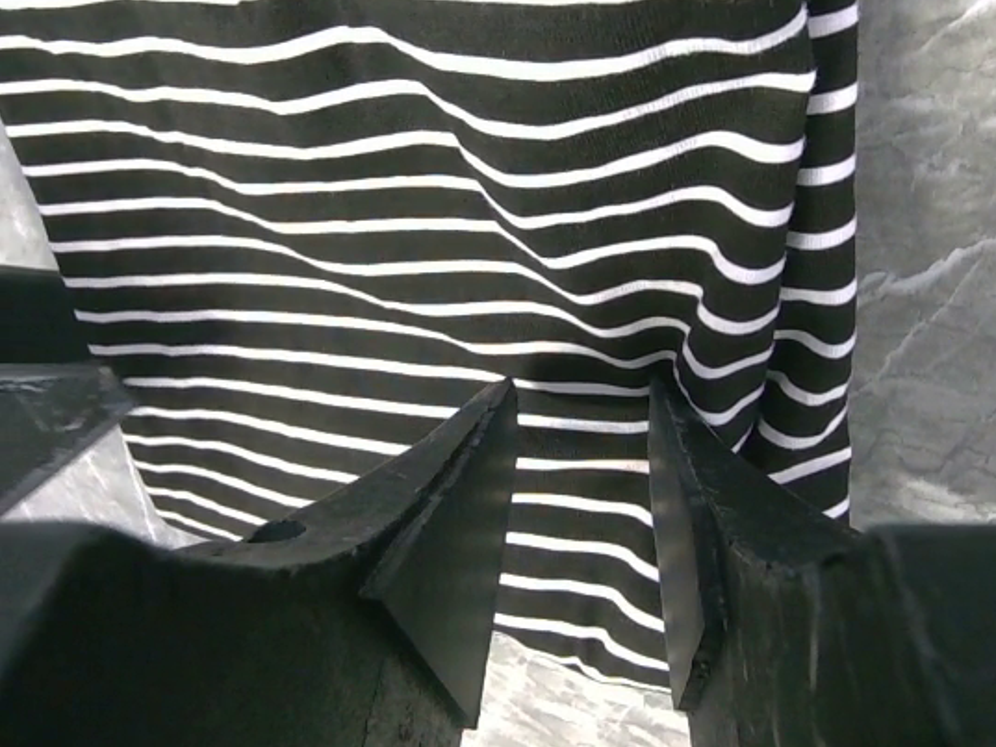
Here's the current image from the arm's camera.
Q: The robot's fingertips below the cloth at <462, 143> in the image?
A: yes
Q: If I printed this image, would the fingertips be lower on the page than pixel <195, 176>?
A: yes
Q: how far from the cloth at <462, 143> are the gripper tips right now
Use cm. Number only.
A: 5.6
